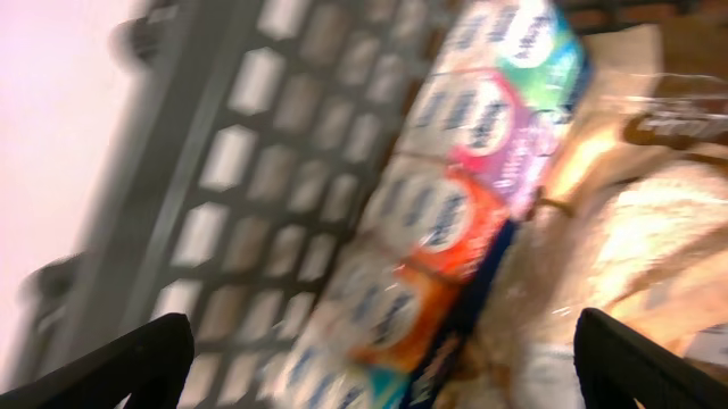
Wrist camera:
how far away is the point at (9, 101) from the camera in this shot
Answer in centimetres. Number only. 21.6
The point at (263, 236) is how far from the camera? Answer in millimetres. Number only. 189
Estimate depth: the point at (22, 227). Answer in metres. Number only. 0.230
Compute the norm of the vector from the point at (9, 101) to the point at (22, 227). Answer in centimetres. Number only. 7.7
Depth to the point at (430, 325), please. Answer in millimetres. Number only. 200
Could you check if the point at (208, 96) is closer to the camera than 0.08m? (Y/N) N
